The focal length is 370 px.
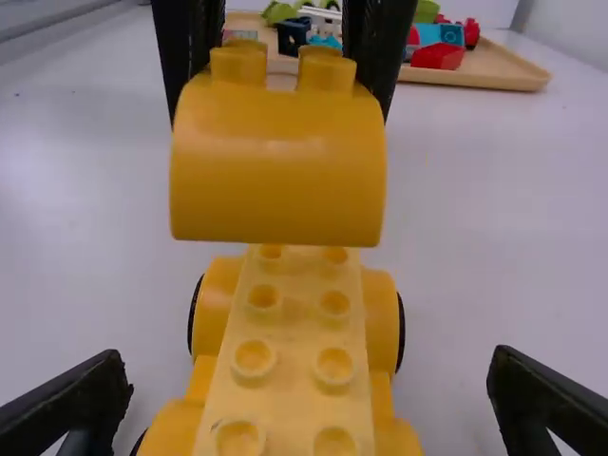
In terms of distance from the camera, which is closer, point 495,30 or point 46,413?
point 46,413

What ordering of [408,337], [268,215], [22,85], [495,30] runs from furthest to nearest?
[495,30]
[22,85]
[408,337]
[268,215]

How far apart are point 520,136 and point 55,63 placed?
42.3cm

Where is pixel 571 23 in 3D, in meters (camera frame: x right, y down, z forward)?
(0.399, -0.314, 0.554)

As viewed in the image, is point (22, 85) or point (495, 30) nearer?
point (22, 85)

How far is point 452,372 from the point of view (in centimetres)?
12.4

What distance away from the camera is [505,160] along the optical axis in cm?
25.5

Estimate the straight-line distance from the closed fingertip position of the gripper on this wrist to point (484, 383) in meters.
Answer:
0.065

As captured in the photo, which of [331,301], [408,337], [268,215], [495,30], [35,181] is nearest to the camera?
[268,215]

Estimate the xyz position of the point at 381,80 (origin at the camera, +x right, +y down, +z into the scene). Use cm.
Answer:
(1.5, -3.1, 7.5)

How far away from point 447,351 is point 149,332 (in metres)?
0.104

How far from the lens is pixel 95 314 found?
13.2 centimetres

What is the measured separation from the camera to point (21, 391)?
10.9 centimetres

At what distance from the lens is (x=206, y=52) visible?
0.238ft

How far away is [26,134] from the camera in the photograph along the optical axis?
237 millimetres

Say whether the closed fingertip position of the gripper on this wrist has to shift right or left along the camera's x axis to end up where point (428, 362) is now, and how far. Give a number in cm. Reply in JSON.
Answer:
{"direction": "right", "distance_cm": 4.1}

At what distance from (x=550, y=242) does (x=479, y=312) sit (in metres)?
0.071

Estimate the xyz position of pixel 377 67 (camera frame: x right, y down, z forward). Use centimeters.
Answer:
(1.4, -3.3, 7.4)

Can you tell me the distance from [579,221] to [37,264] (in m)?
0.263

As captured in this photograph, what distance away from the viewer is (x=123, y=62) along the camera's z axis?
373mm

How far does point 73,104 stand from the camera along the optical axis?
0.916 feet

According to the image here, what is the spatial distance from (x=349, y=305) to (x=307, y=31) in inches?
16.11

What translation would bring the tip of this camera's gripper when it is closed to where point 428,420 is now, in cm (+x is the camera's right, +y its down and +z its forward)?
(3.6, 2.1, 1.6)

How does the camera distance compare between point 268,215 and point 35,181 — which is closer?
point 268,215

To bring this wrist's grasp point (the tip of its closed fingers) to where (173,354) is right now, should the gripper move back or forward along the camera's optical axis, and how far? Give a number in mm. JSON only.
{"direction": "forward", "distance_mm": 27}

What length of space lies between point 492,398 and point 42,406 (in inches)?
3.90

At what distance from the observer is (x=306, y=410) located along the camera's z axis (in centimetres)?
6.2
